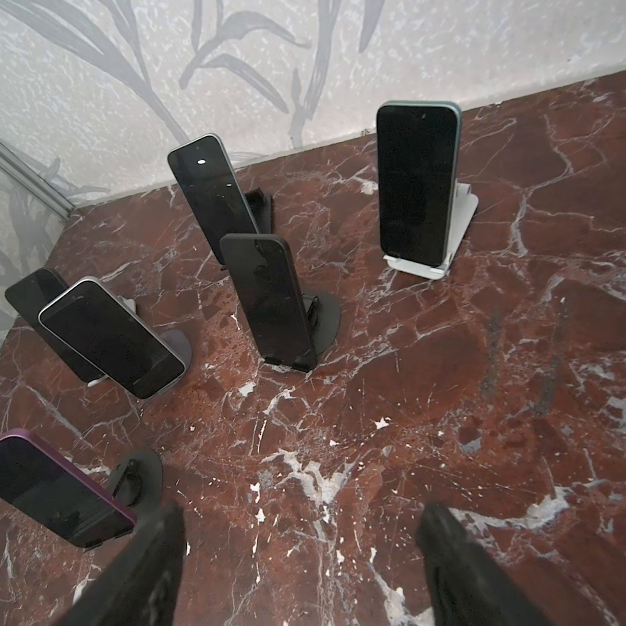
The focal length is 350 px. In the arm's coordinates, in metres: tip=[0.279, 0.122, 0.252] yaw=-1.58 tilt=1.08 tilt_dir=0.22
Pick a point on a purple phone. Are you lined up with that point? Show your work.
Purple phone: pixel (15, 466)
Going straight down, the gripper lands at: (414, 539)
Gap right in the picture ≈ -0.289 m
Gap up in the picture ≈ 0.051 m
Picture right, in the arm's axes = (cos(yaw), sin(yaw)) = (cos(-1.58), sin(-1.58)) = (-0.009, -1.000)
Picture up, in the arm's axes = (-sin(yaw), cos(yaw)) = (1.000, -0.009)
Move = gap right * picture right + gap up * picture up = -0.289 * (-0.009, -1.000) + 0.051 * (1.000, -0.009) = (0.054, 0.289) m
Target = tip + move = (0.279, 0.122) + (0.054, 0.289) = (0.333, 0.411) m
Distance to move = sqrt(0.054^2 + 0.289^2) = 0.294 m
Lined up (within 0.02 m)? 0.294 >= 0.02, so no
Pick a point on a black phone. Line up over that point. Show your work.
Black phone: pixel (255, 255)
Going straight down, the gripper lands at: (414, 539)
Gap right in the picture ≈ -0.080 m
Gap up in the picture ≈ 0.197 m
Picture right, in the arm's axes = (cos(yaw), sin(yaw)) = (cos(-1.58), sin(-1.58)) = (-0.009, -1.000)
Picture up, in the arm's axes = (-sin(yaw), cos(yaw)) = (1.000, -0.009)
Move = gap right * picture right + gap up * picture up = -0.080 * (-0.009, -1.000) + 0.197 * (1.000, -0.009) = (0.198, 0.078) m
Target = tip + move = (0.279, 0.122) + (0.198, 0.078) = (0.477, 0.200) m
Distance to move = sqrt(0.198^2 + 0.078^2) = 0.213 m
Already lined up (within 0.02 m)? 0.213 >= 0.02, so no
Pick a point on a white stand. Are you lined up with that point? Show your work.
White stand: pixel (464, 201)
Going straight down, the gripper lands at: (414, 539)
Gap right in the picture ≈ 0.112 m
Gap up in the picture ≈ 0.303 m
Picture right, in the arm's axes = (cos(yaw), sin(yaw)) = (cos(-1.58), sin(-1.58)) = (-0.009, -1.000)
Picture up, in the arm's axes = (-sin(yaw), cos(yaw)) = (1.000, -0.009)
Move = gap right * picture right + gap up * picture up = 0.112 * (-0.009, -1.000) + 0.303 * (1.000, -0.009) = (0.302, -0.115) m
Target = tip + move = (0.279, 0.122) + (0.302, -0.115) = (0.581, 0.007) m
Distance to move = sqrt(0.302^2 + (-0.115)^2) = 0.323 m
Lined up (within 0.02 m)? 0.323 >= 0.02, so no
